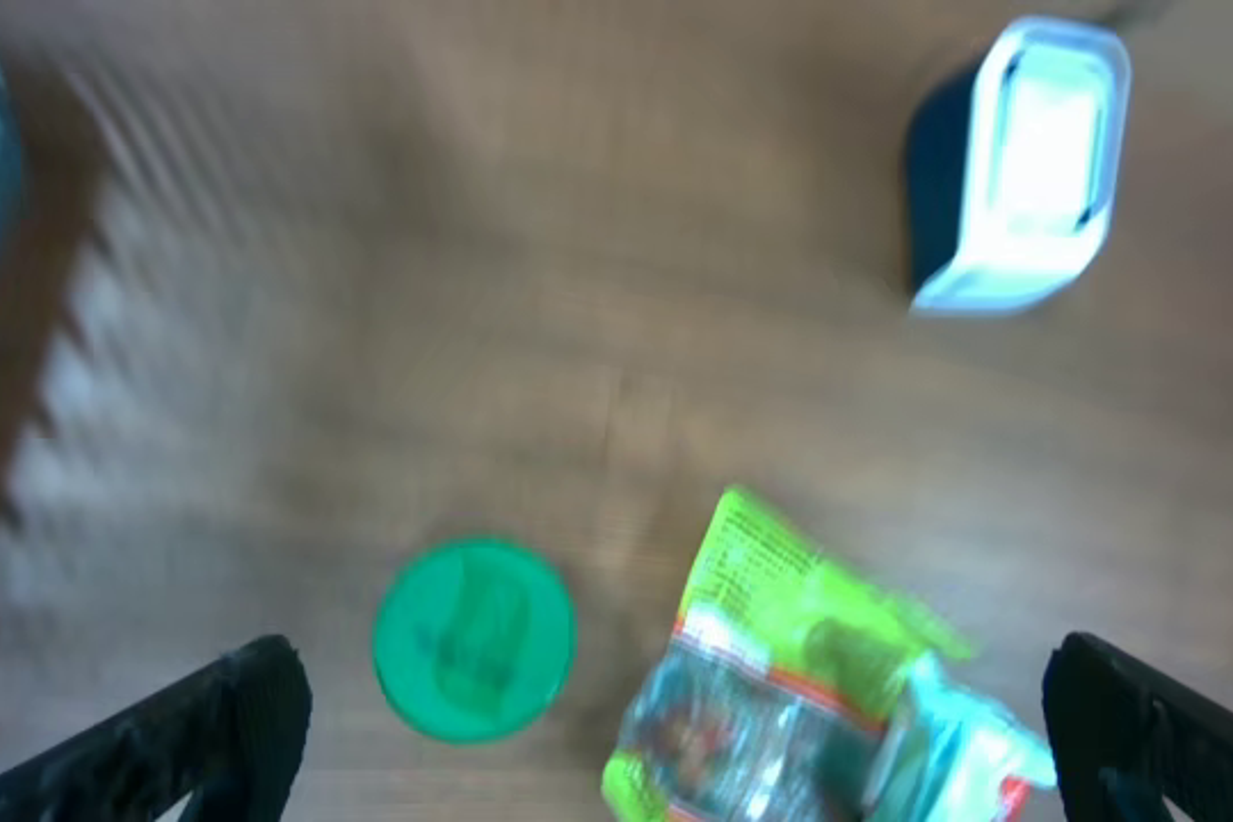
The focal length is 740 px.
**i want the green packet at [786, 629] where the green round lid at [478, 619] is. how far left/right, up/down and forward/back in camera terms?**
12 centimetres to the left, 3 centimetres up and 10 centimetres back

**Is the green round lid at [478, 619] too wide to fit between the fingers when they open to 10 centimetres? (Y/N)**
N

